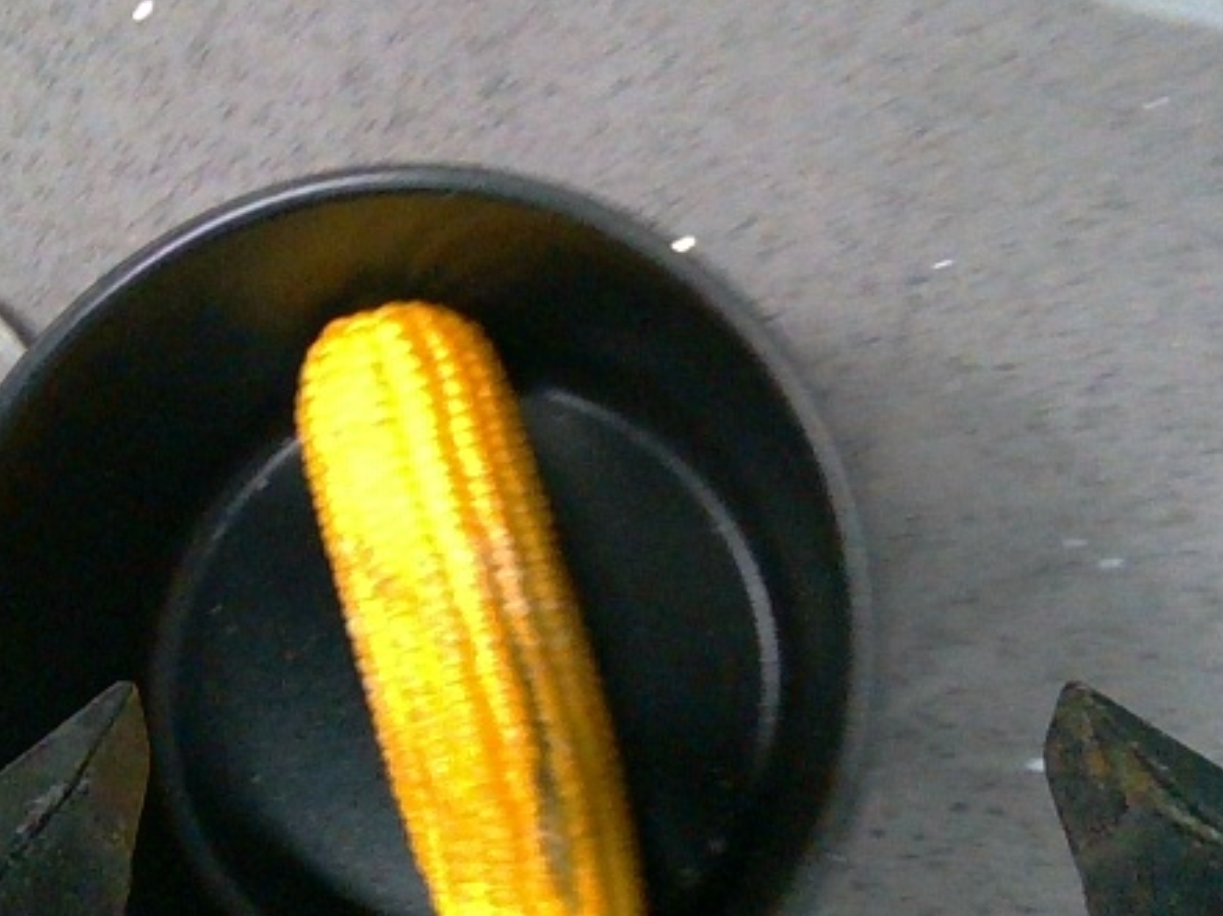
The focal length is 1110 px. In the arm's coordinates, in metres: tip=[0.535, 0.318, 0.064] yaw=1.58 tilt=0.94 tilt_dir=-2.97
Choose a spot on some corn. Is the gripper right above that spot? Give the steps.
Corn: at (477, 671)
Spot straight below the gripper: (665, 838)
Error right in the picture ≈ -0.032 m
Error up in the picture ≈ 0.028 m
Picture right, in the arm's axes = (cos(yaw), sin(yaw)) = (cos(1.58), sin(1.58)) = (-0.009, 1.000)
Picture up, in the arm's axes = (-sin(yaw), cos(yaw)) = (-1.000, -0.009)
Move = error right × picture right + error up × picture up = -0.032 × (-0.009, 1.000) + 0.028 × (-1.000, -0.009) = (-0.028, -0.032) m
New position = tip + move = (0.535, 0.318) + (-0.028, -0.032) = (0.507, 0.286) m
Distance to move = √((-0.028)² + (-0.032)²) = 0.043 m
Lined up (within 0.02 m)? 0.043 ≥ 0.02, so no
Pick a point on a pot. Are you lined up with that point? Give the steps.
Pot: at (128, 521)
Spot straight below the gripper: (665, 838)
Error right in the picture ≈ -0.118 m
Error up in the picture ≈ 0.068 m
Picture right, in the arm's axes = (cos(yaw), sin(yaw)) = (cos(1.58), sin(1.58)) = (-0.009, 1.000)
Picture up, in the arm's axes = (-sin(yaw), cos(yaw)) = (-1.000, -0.009)
Move = error right × picture right + error up × picture up = -0.118 × (-0.009, 1.000) + 0.068 × (-1.000, -0.009) = (-0.067, -0.119) m
New position = tip + move = (0.535, 0.318) + (-0.067, -0.119) = (0.468, 0.199) m
Distance to move = √((-0.067)² + (-0.119)²) = 0.137 m
Lined up (within 0.02 m)? 0.137 ≥ 0.02, so no
